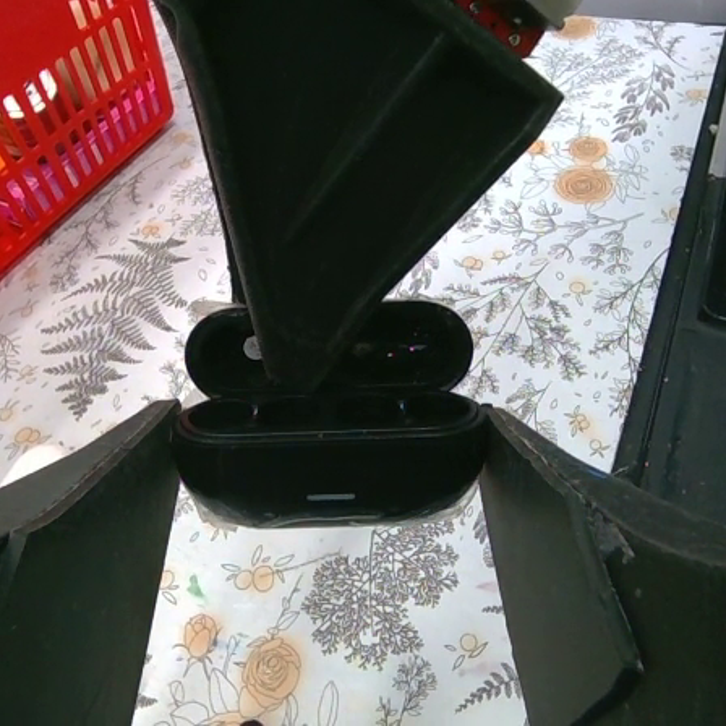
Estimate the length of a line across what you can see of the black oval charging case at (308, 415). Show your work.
Physical size ≈ 6.5 cm
Edges: (177, 421), (483, 408)
Apparent size = √((483 − 177)² + (421 − 408)²) = 306 px
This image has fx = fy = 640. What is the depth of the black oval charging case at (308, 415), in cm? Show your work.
Depth = focal length × physical size ÷ apparent size = 640 × 6.5 ÷ 306 = 13.6 cm
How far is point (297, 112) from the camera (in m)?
0.113
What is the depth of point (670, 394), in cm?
34.0
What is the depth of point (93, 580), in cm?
9.4
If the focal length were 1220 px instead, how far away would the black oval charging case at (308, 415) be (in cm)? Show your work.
Depth = focal length × physical size ÷ apparent size = 1220 × 6.5 ÷ 306 = 25.9 cm
